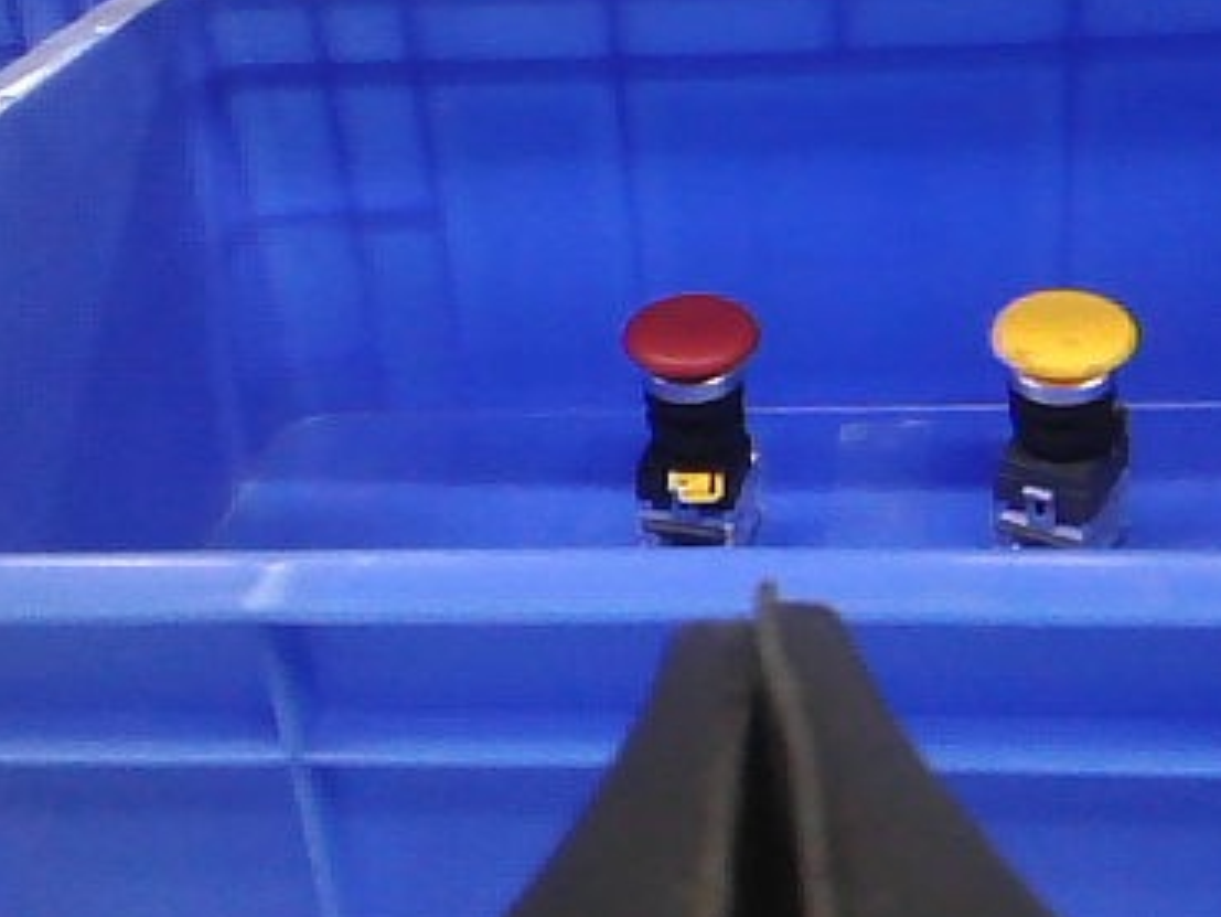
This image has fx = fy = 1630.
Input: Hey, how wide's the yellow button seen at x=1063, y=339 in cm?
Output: Around 3.9 centimeters
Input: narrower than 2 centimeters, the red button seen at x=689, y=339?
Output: No
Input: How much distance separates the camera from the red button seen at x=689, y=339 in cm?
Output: Around 45.5 centimeters
